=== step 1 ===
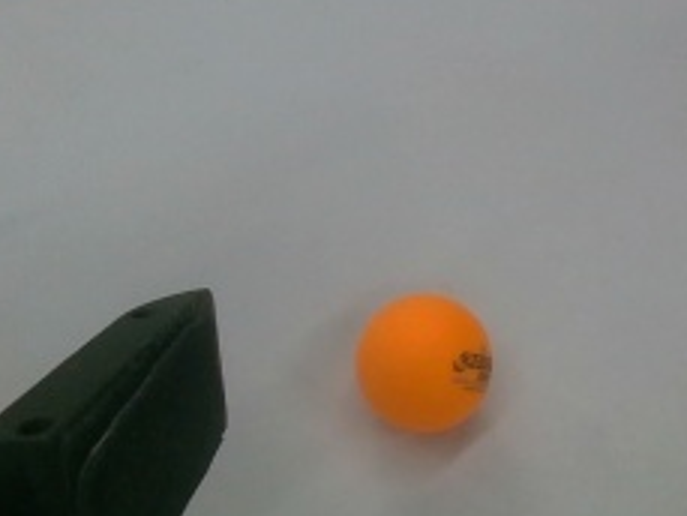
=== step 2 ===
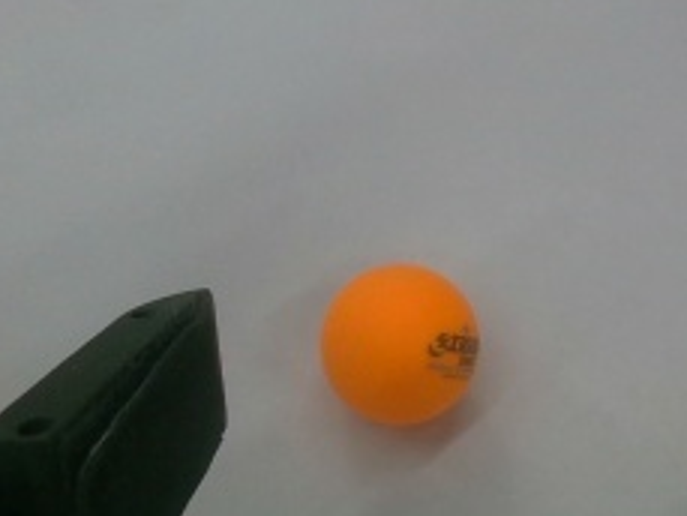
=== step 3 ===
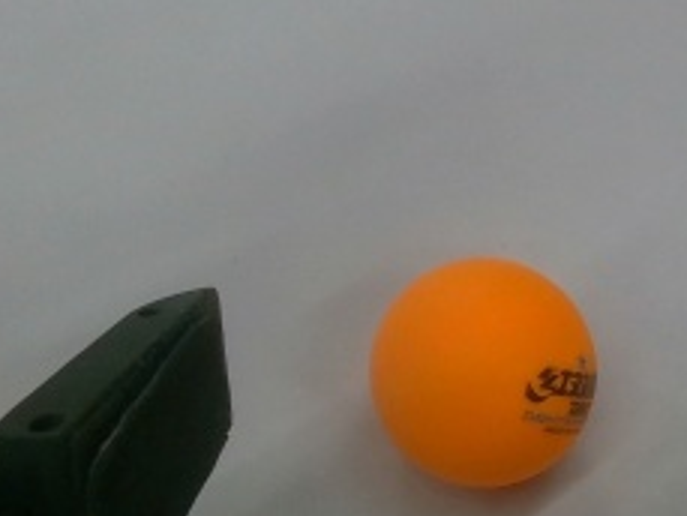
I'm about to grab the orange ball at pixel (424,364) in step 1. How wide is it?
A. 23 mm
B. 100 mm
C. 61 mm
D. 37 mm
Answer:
D.
